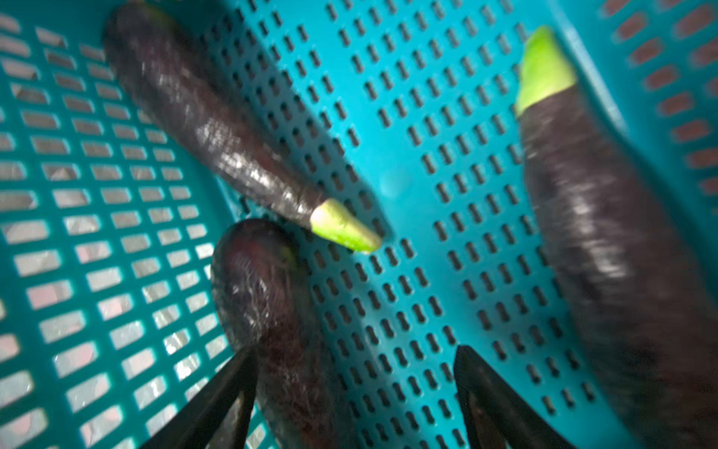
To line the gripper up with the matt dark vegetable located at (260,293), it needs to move 4 cm left.
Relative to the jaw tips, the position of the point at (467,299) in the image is higher.
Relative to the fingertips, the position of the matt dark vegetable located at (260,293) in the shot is higher.
